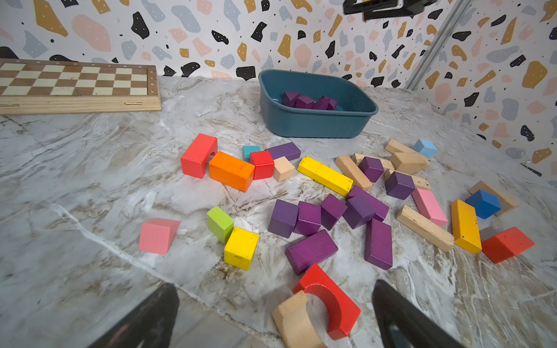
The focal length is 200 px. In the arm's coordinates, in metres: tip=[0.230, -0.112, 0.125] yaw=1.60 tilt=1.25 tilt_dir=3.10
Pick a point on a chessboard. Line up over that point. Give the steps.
Chessboard: at (49, 90)
Where the gripper would land: (250, 333)
Error right in the picture ~ -0.325 m
Error up in the picture ~ 0.264 m
Picture right, in the arm's axes = (cos(yaw), sin(yaw)) = (cos(1.60), sin(1.60)) = (-0.029, 1.000)
Picture up, in the arm's axes = (-sin(yaw), cos(yaw)) = (-1.000, -0.029)
Move = error right * picture right + error up * picture up = -0.325 * (-0.029, 1.000) + 0.264 * (-1.000, -0.029) = (-0.255, -0.333) m
Goal = tip + move = (0.230, -0.112) + (-0.255, -0.333) = (-0.025, -0.445) m
Length of the move = sqrt((-0.255)**2 + (-0.333)**2) = 0.419 m
Lined up before the move (within 0.02 m)? 0.419 >= 0.02, so no
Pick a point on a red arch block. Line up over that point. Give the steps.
Red arch block: at (316, 283)
Where the gripper would land: (250, 333)
Error right in the picture ~ 0.058 m
Error up in the picture ~ 0.034 m
Picture right, in the arm's axes = (cos(yaw), sin(yaw)) = (cos(1.60), sin(1.60)) = (-0.029, 1.000)
Picture up, in the arm's axes = (-sin(yaw), cos(yaw)) = (-1.000, -0.029)
Move = error right * picture right + error up * picture up = 0.058 * (-0.029, 1.000) + 0.034 * (-1.000, -0.029) = (-0.036, 0.057) m
Goal = tip + move = (0.230, -0.112) + (-0.036, 0.057) = (0.194, -0.055) m
Length of the move = sqrt((-0.036)**2 + 0.057**2) = 0.067 m
Lined up before the move (within 0.02 m)? 0.067 >= 0.02, so no
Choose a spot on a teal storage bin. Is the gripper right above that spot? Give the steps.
Teal storage bin: at (291, 122)
Where the gripper would land: (250, 333)
Error right in the picture ~ 0.046 m
Error up in the picture ~ 0.291 m
Picture right, in the arm's axes = (cos(yaw), sin(yaw)) = (cos(1.60), sin(1.60)) = (-0.029, 1.000)
Picture up, in the arm's axes = (-sin(yaw), cos(yaw)) = (-1.000, -0.029)
Move = error right * picture right + error up * picture up = 0.046 * (-0.029, 1.000) + 0.291 * (-1.000, -0.029) = (-0.292, 0.038) m
Goal = tip + move = (0.230, -0.112) + (-0.292, 0.038) = (-0.062, -0.074) m
Length of the move = sqrt((-0.292)**2 + 0.038**2) = 0.294 m
Lined up (within 0.02 m)? 0.294 >= 0.02, so no
